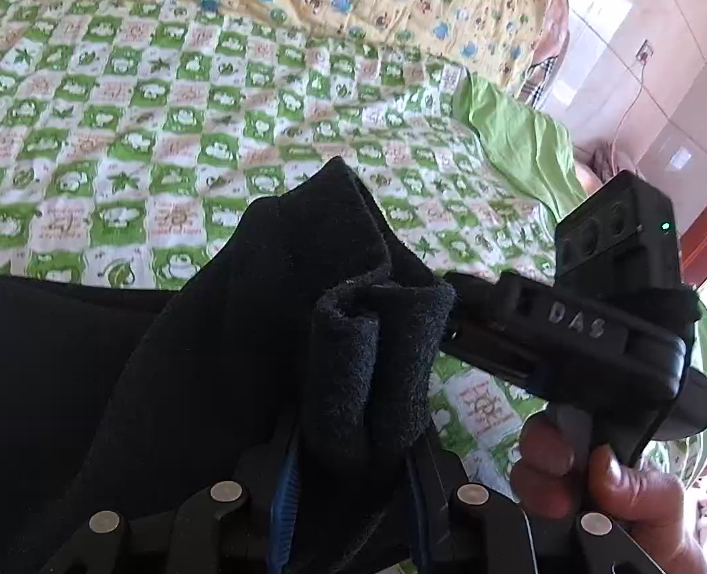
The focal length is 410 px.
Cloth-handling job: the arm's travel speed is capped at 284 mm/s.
- Which sits further from the lens, the green-and-white checked bedspread at <94, 127> or pixel <496, 202>?
- The more distant is pixel <496, 202>.
- From where the camera stands, is pixel <185, 436> or pixel <155, 212> closer?
- Pixel <185, 436>, by the look of it.
- Looking at this photo, is pixel <621, 88> farther from the camera than pixel <359, 357>? Answer yes or no.
- Yes.
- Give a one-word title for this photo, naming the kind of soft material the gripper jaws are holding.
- Fabric
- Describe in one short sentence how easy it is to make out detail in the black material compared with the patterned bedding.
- The black material is dark and shows little detail, while the patterned bedding is bright and clear.
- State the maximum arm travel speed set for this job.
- 284 mm/s
- How far is pixel <498, 69> from me, looking through this camera?
- 0.709 metres.
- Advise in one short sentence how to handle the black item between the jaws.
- Grip the folded black fabric gently but firmly so it doesn't slip or get pulled out of shape.
